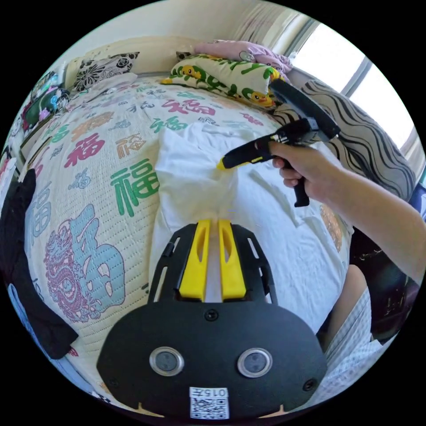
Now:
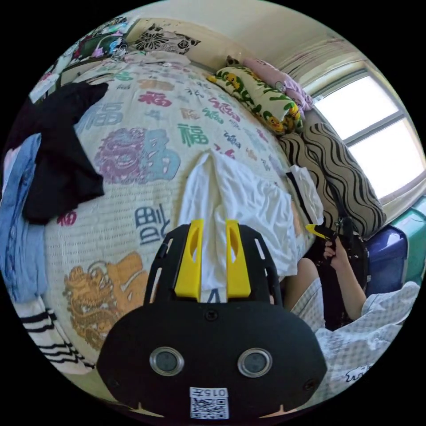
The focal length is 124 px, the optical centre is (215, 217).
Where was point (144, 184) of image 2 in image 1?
[100, 319]
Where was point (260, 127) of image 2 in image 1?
[245, 110]
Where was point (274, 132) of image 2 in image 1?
[265, 109]
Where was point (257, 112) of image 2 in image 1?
[235, 94]
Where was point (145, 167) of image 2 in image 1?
[88, 293]
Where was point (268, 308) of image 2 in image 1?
on the gripper
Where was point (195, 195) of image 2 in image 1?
hidden
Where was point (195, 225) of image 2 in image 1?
moved
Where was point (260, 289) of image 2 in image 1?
on the gripper
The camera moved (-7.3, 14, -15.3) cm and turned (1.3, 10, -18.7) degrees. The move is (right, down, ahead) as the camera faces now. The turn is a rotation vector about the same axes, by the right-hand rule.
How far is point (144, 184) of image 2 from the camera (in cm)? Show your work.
Same point in image 1: (100, 319)
Lens distortion: too large to triangulate
Depth ≈ 20.4 cm
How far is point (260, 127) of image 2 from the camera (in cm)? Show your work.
Same point in image 1: (245, 110)
Lens distortion: too large to triangulate
Depth ≈ 72.7 cm
